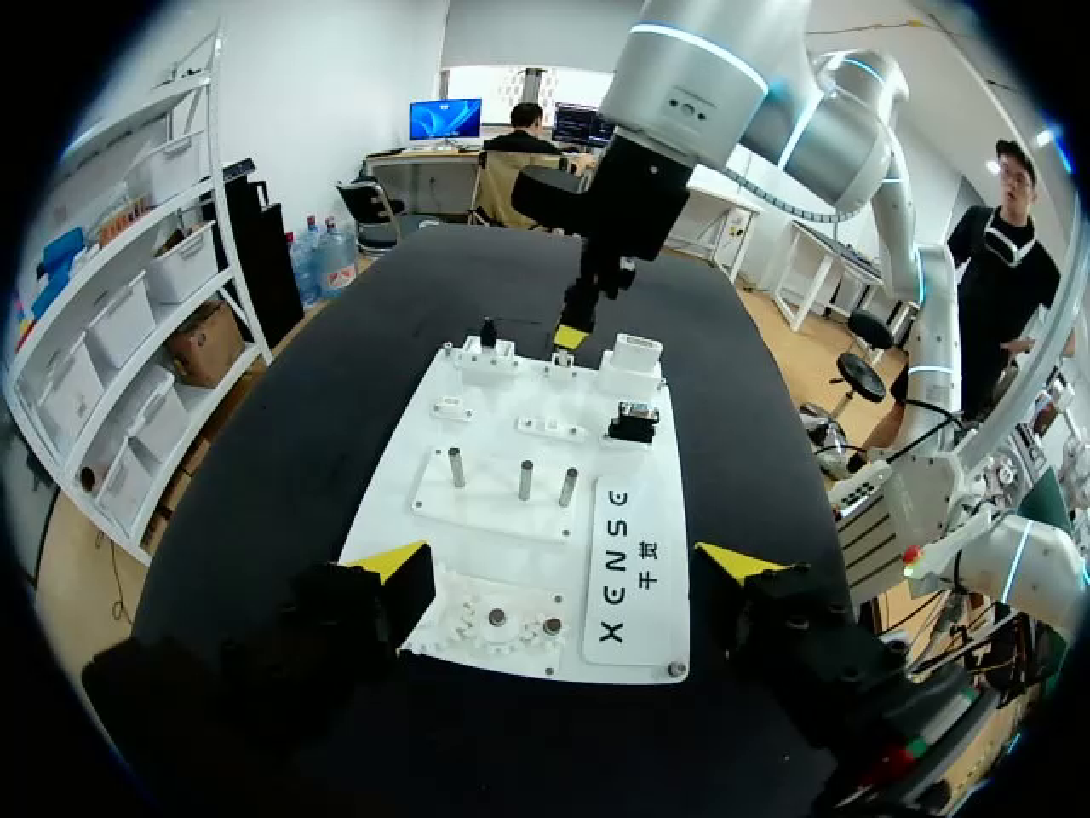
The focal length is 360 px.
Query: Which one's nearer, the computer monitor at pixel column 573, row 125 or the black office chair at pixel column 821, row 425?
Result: black office chair
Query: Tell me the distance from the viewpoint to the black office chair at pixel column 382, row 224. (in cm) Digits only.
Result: 97.3
